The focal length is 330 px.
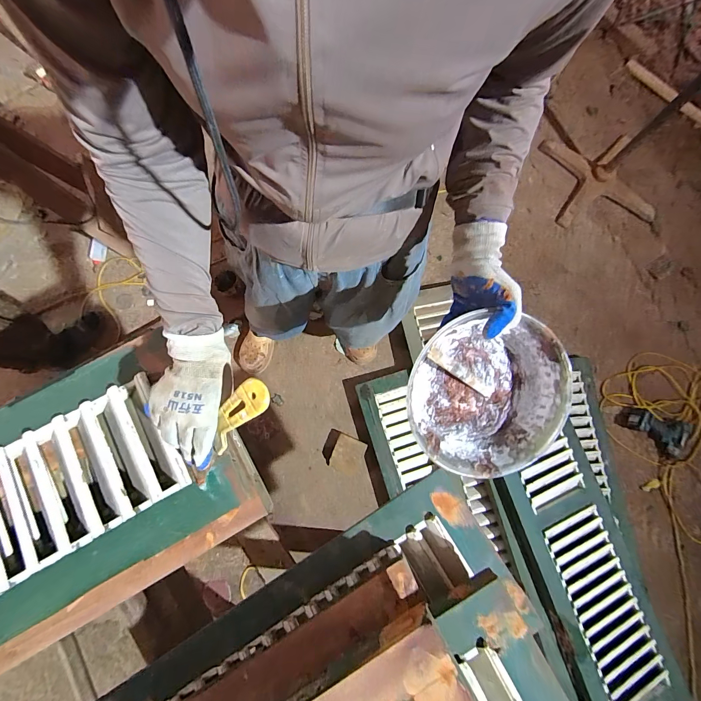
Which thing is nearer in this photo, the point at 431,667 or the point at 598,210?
the point at 431,667

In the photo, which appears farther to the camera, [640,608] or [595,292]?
[595,292]

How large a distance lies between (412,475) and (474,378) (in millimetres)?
817

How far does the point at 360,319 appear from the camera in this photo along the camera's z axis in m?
0.685

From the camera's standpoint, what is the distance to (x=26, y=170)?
1029 mm

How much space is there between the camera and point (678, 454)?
3.896 ft

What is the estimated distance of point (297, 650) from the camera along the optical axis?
19.02 inches

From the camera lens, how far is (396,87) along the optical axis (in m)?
0.200

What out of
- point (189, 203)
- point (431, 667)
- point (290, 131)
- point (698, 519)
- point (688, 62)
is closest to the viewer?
point (290, 131)

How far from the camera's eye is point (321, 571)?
21.57 inches

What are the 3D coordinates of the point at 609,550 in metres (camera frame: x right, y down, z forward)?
(0.829, 0.641, 1.055)

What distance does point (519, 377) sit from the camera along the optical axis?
1.543 ft

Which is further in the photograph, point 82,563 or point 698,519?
point 698,519

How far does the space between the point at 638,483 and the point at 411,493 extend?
117.6 cm

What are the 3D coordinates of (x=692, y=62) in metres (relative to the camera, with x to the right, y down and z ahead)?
(1.534, -1.294, 1.475)

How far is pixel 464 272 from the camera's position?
1.319 feet

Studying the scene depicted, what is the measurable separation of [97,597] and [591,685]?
1.280m

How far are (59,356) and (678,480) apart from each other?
7.552ft

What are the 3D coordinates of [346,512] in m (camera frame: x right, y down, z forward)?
(-0.016, 0.606, 1.234)

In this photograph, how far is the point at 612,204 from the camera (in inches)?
51.94

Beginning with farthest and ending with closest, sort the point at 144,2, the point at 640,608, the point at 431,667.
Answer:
the point at 640,608
the point at 431,667
the point at 144,2

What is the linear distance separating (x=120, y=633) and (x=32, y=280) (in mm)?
1398

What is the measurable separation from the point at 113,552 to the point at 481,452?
50.8 centimetres
